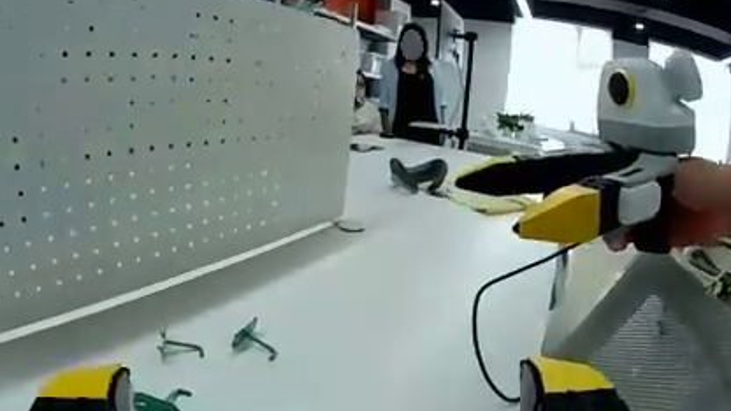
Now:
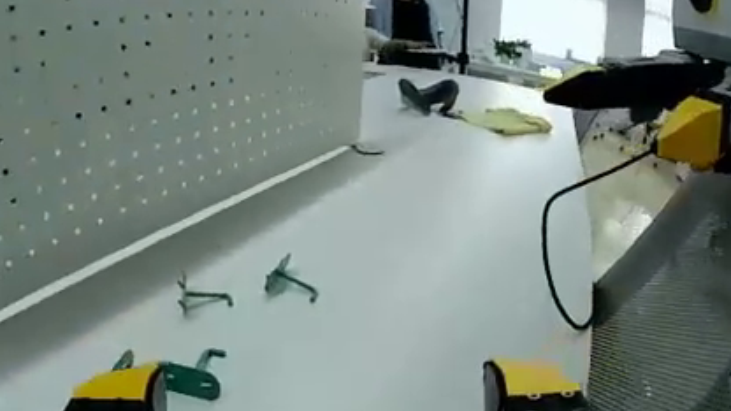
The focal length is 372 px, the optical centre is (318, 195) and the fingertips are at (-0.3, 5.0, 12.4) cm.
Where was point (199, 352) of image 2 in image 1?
[170, 390]
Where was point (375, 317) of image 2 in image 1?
[323, 378]
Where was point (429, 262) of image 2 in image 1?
[383, 335]
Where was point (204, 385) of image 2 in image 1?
out of view
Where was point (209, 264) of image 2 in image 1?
[188, 320]
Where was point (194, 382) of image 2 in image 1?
out of view
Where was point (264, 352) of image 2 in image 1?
[226, 397]
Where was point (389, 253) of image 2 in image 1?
[347, 325]
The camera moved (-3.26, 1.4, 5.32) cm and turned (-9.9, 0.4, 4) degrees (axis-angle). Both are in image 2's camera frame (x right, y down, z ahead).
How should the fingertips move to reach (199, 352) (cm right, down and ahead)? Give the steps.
Match in image 1: (170, 390)
Lens distortion: too large to triangulate
Depth by eye ≈ 24.4 cm
Right of the camera ≈ -8.6 cm
Down from the camera ≈ 11.5 cm
Offset = (right, down, depth) - fingertips = (-8.6, 11.5, 24.4) - (-0.3, 5.0, 12.4) = (-8.3, 6.5, 12.0) cm
Would the fingertips close on that exact spot? no
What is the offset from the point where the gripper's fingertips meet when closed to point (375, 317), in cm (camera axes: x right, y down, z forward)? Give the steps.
Match in image 1: (323, 378)
Lens distortion: large, but it has little effect on this depth
With the camera's turn undone = (323, 378) rotated by (9.9, -0.4, -4) degrees = (330, 303)
Shift in x = 330 - 375 = -45 px
Pixels from centre = 330 - 318 = 12 px
Depth = (focal length * move right - pixels from centre * move ahead) / shift = (372 * (-3.26) - 12 * 5.32) / (-45) = (-1212.72 - 63.84) / (-45) = -1276.56 / (-45) = 28.4 cm
Right of the camera ≈ 4.5 cm
Down from the camera ≈ 9.8 cm
Offset = (right, down, depth) - fingertips = (4.5, 9.8, 28.4) - (-0.3, 5.0, 12.4) = (4.8, 4.8, 16.0) cm
Would the fingertips close on that exact spot? no
